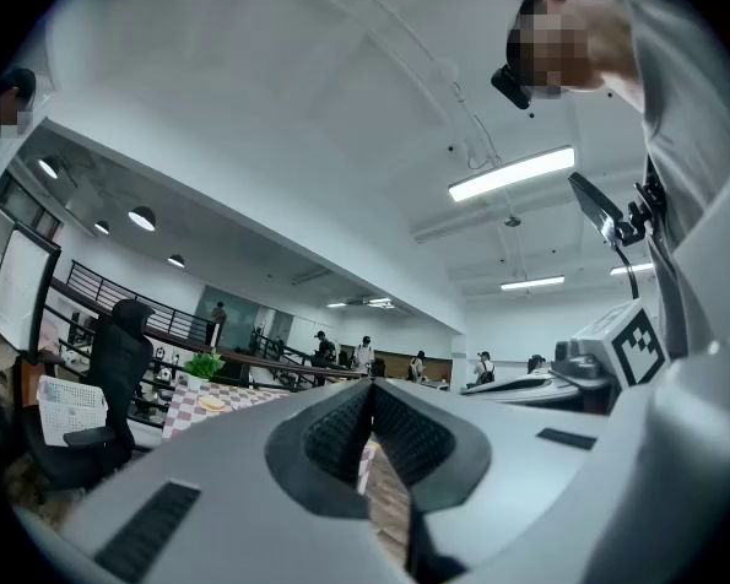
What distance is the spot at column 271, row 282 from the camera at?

5.915 meters.

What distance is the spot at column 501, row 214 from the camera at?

2.269 meters.

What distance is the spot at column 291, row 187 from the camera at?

1.793 meters.

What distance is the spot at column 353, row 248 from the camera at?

2.317 meters.

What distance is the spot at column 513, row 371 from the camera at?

3.569 meters.

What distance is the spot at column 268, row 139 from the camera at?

1.599 meters.

